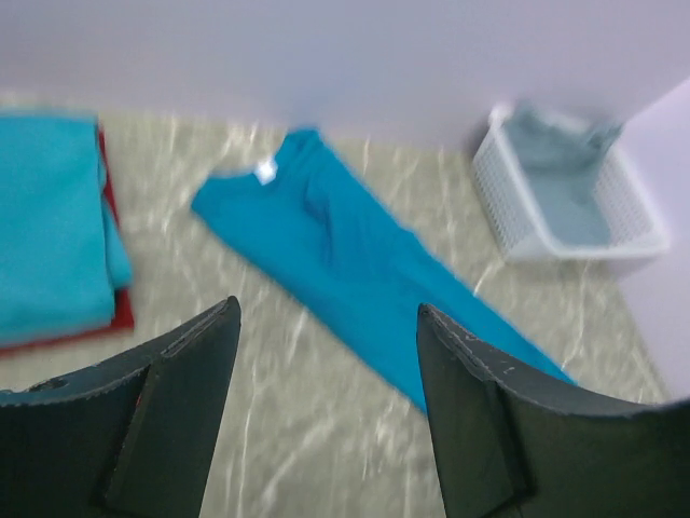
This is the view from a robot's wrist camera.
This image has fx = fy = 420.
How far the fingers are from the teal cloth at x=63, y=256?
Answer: 0.286 m
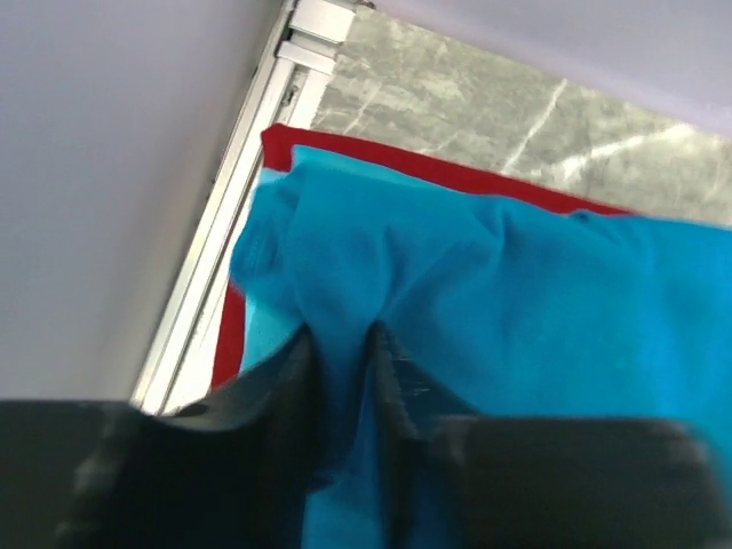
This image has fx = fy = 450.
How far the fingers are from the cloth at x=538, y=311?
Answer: 0.064 m
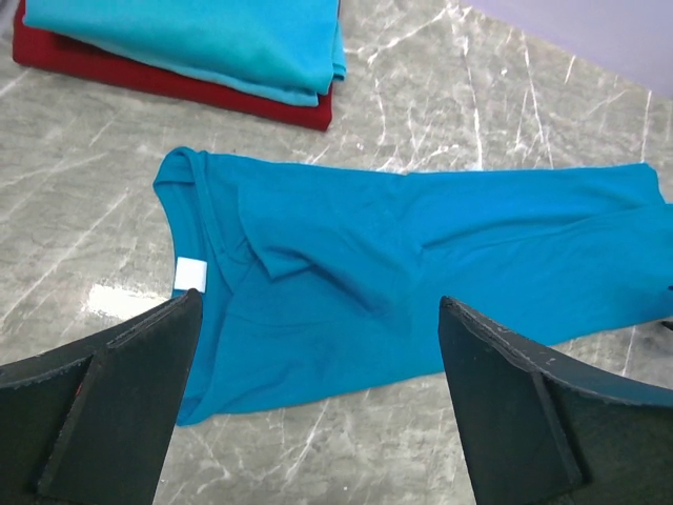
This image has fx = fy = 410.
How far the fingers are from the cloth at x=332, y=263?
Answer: 0.216 m
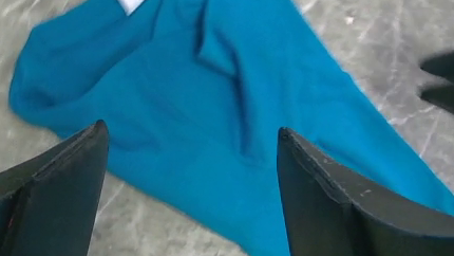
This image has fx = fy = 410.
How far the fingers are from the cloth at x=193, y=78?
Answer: 0.165 m
